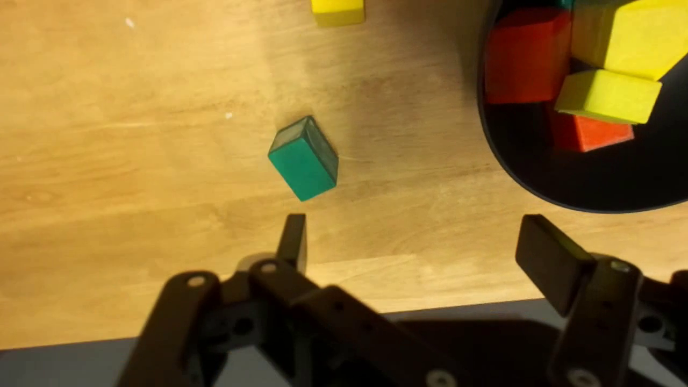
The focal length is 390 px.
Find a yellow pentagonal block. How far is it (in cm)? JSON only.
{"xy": [629, 33], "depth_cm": 16.5}
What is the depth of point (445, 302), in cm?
36.0
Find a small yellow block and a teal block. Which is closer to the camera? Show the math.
Small yellow block: pixel (605, 95), depth ≈ 17.3 cm
Teal block: pixel (302, 155), depth ≈ 23.6 cm
Compare the depths: 17.3 < 23.6
Closer to the camera: small yellow block
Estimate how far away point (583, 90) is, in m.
0.180
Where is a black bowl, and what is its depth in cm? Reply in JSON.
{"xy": [626, 178], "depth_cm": 23.1}
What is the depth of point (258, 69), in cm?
24.7
